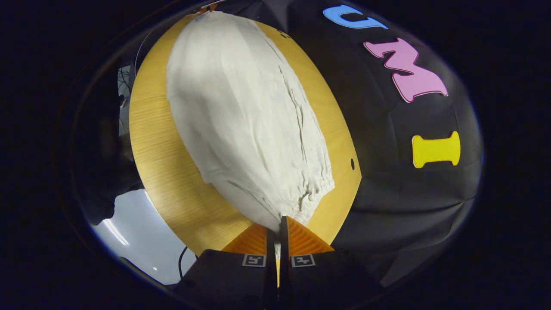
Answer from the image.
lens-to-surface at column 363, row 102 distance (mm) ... 527
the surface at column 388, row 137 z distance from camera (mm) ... 498
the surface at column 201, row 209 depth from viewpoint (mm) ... 142
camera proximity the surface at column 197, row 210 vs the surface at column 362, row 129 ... surface at column 197, row 210
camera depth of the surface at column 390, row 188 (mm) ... 587
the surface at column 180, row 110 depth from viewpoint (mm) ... 132
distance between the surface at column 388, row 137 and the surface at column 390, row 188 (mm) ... 352
